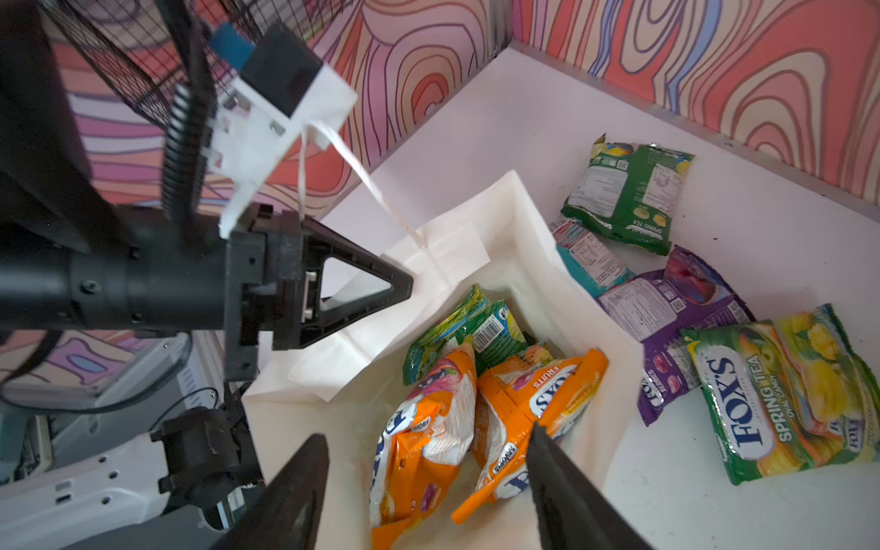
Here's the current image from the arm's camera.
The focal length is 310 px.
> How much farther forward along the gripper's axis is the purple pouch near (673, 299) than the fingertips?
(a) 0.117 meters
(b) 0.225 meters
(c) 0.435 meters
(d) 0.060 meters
b
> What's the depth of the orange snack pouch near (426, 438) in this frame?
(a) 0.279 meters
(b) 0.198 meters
b
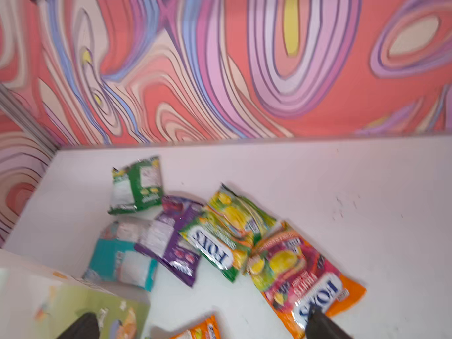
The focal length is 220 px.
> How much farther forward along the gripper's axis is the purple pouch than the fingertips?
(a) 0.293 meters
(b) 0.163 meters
a
